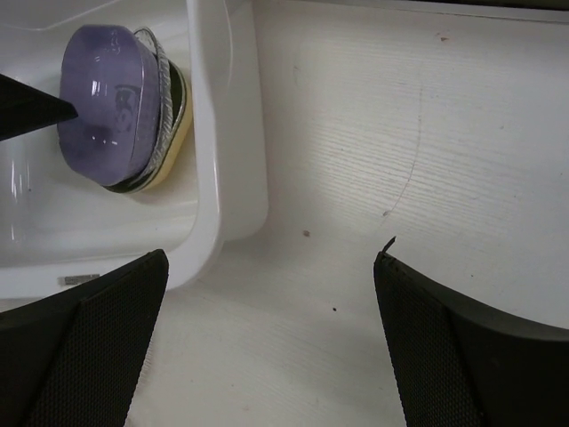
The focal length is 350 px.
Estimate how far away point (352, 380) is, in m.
0.304
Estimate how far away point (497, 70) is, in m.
0.277
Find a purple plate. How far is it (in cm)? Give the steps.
Pixel: (109, 70)
Edges: (104, 185), (114, 26)
Apparent size = √((114 − 104)² + (185 − 26)²) = 159 px
True size ≈ 14.0 cm
Depth = focal length × true size ÷ apparent size = 350 × 14.0 ÷ 159 = 30.8 cm
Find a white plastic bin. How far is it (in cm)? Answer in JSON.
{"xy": [66, 227], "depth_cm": 42.7}
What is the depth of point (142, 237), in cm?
38.5
